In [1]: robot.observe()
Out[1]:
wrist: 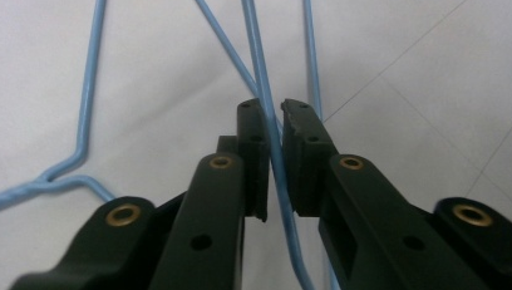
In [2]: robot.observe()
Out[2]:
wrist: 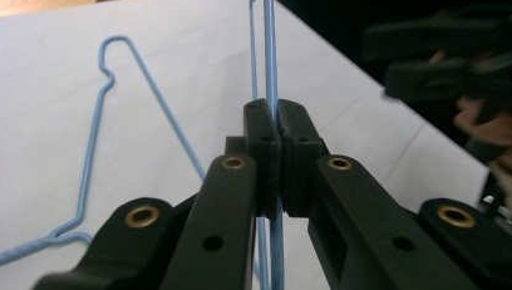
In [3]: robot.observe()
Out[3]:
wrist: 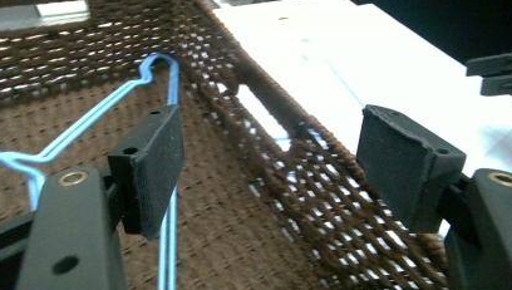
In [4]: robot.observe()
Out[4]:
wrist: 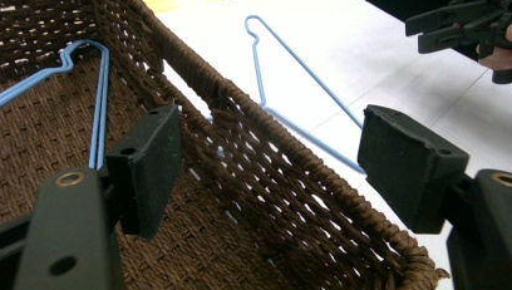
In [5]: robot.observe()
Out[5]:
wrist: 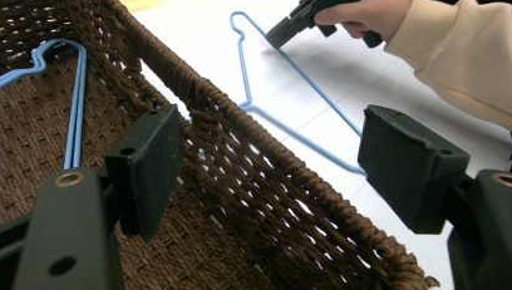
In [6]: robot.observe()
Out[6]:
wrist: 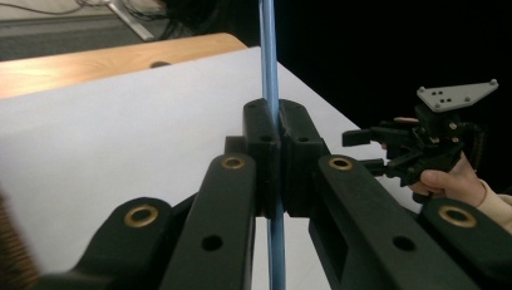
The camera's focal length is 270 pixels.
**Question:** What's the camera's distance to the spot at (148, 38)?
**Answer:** It's roughly 165.7 centimetres from the lens.

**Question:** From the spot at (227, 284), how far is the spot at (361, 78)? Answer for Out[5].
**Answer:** I get 33.6 centimetres.

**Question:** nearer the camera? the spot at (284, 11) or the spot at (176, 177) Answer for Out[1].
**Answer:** The spot at (176, 177) is in front.

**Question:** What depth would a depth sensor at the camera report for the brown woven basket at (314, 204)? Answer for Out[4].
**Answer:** I'd estimate 15.3 centimetres.

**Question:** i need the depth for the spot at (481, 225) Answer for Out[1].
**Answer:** Its depth is about 6.1 centimetres.

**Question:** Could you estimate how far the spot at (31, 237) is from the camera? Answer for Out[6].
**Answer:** It's 24.1 centimetres away.

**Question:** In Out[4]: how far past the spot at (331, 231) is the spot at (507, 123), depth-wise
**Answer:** The spot at (507, 123) sits 25.5 centimetres further back.

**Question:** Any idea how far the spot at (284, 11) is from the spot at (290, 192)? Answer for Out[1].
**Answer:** Around 15.2 centimetres, point to point.

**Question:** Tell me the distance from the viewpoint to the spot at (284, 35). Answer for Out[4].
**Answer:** Its depth is about 44.4 centimetres.

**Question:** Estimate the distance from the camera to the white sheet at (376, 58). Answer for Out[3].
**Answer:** Close to 50.1 centimetres.

